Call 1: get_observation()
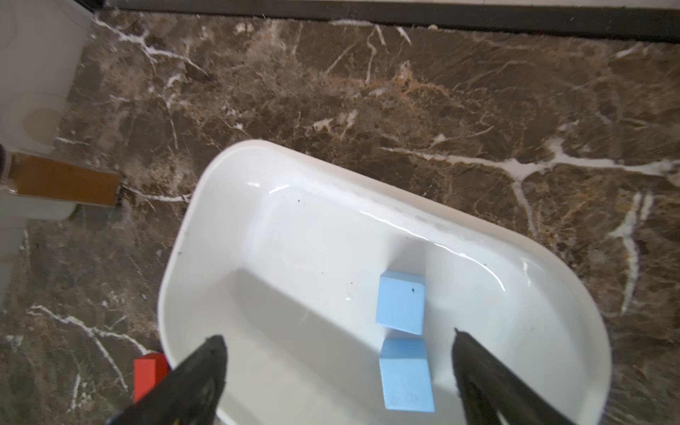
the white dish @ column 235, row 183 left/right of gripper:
Left
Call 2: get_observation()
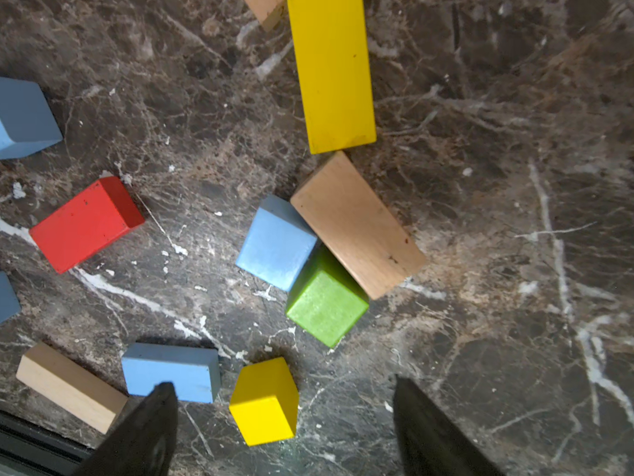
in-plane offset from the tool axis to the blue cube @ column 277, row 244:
Left by 0.4 cm; up by 2.2 cm
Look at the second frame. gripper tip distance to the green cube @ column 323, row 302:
5.1 cm
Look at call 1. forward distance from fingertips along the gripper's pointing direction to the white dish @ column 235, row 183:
11.5 cm
